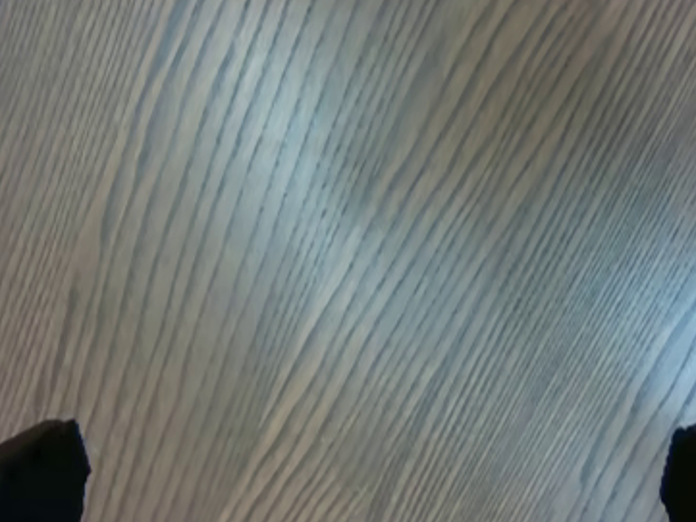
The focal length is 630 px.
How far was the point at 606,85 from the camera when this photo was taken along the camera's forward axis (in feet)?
0.934

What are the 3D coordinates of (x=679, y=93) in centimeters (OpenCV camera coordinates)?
(15.6, -7.9, 28.3)

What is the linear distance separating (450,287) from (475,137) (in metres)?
0.076

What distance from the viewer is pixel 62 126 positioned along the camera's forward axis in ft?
1.029

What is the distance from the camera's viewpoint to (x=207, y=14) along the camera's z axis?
29.3cm

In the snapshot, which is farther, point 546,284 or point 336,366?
point 336,366

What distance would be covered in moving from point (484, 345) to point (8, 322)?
0.254 m

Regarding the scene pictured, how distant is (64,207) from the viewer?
12.77 inches

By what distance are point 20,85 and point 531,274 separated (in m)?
0.271

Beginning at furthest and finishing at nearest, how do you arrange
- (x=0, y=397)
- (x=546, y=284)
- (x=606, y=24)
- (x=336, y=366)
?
(x=0, y=397) > (x=336, y=366) > (x=546, y=284) > (x=606, y=24)

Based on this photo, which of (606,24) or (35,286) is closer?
(606,24)

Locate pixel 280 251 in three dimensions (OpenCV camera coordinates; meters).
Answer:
(-0.034, -0.005, 0.320)

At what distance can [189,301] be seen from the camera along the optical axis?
331mm

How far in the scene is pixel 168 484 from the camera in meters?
0.360

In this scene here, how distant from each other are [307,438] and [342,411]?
0.025 meters

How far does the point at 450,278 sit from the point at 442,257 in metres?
0.012

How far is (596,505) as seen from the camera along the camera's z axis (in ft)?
1.114

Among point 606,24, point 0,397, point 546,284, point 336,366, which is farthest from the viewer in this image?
point 0,397

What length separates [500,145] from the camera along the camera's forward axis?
11.67 inches

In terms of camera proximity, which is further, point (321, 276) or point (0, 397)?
point (0, 397)

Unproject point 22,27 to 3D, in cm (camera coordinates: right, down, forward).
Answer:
(-15.8, -11.4, 30.3)

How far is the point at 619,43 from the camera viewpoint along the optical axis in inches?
11.00

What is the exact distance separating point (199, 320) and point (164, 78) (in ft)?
0.408
